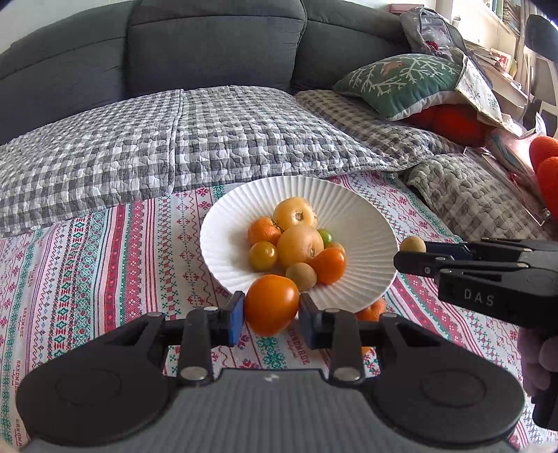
Operator: Does the spot at (276, 63) sit beyond the 500 millimeters mark from the camera?
Robot: Yes
Operator: How far does the camera sit from the spot at (320, 319)? A rough figure will do.
Robot: Approx. 107 millimeters
Operator: Farther one, the spot at (325, 149) or the spot at (155, 320)?
Robot: The spot at (325, 149)
Operator: The spot at (99, 312) is further than the spot at (177, 384) by how much? A rough figure will do.
Robot: Approx. 165 millimeters
